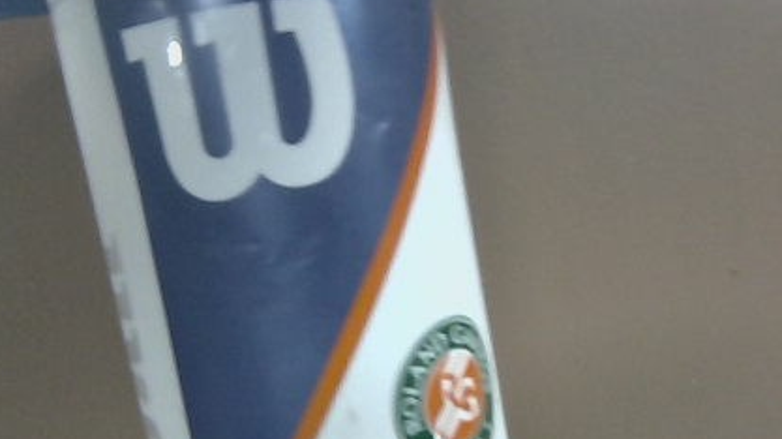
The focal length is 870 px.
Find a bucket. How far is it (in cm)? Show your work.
Pixel: (308, 363)
Edge pixels: (120, 325), (481, 283)
Size in the image = √((481 − 120)² + (325 − 283)²) = 363 px
Real size ≈ 7.0 cm
Depth = focal length × real size / size in the image = 870 × 7.0 / 363 = 16.8 cm
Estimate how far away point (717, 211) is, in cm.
27.2
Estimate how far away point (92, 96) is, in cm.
15.5
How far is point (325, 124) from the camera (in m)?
0.150
